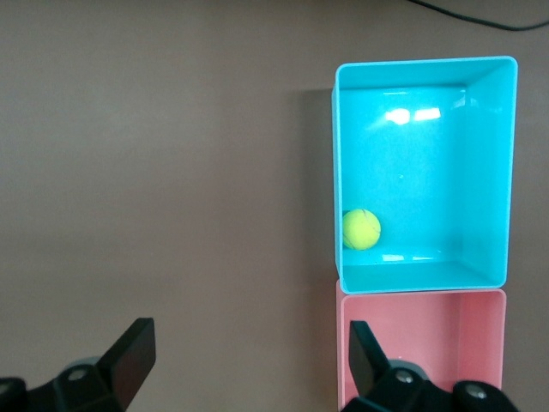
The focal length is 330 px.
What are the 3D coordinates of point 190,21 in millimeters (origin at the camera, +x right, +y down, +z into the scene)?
(-138, -296, 523)

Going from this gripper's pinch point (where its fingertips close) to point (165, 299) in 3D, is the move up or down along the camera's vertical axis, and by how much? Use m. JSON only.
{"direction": "down", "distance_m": 0.102}

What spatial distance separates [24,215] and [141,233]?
0.672ft

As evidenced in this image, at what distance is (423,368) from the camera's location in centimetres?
58.2

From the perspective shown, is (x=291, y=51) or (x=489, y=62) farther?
(x=291, y=51)

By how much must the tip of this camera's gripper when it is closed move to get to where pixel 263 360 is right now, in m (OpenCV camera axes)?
(-0.012, 0.215, 0.431)

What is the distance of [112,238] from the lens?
0.570 meters

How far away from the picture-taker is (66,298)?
58.5 cm

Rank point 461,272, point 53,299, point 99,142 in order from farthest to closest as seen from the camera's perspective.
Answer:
point 53,299 > point 99,142 > point 461,272

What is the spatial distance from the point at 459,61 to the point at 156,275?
56.9 cm

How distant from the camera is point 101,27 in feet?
1.728

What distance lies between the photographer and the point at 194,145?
1.798 ft

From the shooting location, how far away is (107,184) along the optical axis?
0.558 m

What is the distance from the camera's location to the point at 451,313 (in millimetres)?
568

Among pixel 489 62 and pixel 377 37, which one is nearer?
pixel 489 62

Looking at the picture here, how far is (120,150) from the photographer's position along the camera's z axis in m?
0.551

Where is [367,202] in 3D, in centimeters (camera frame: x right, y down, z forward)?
(15.2, -0.9, 55.5)

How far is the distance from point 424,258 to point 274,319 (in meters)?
0.278

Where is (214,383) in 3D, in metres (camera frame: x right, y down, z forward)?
(-0.114, 0.321, 0.602)

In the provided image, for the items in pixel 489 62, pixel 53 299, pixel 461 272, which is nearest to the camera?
pixel 489 62

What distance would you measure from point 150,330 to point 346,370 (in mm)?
516

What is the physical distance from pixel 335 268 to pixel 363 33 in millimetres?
385

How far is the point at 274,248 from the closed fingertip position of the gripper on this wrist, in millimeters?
405

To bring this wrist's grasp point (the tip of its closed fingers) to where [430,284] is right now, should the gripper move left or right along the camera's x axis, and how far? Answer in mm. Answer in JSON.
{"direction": "right", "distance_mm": 234}

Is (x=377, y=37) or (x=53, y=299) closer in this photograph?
(x=377, y=37)

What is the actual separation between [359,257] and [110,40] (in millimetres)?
542

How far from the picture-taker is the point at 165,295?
582mm
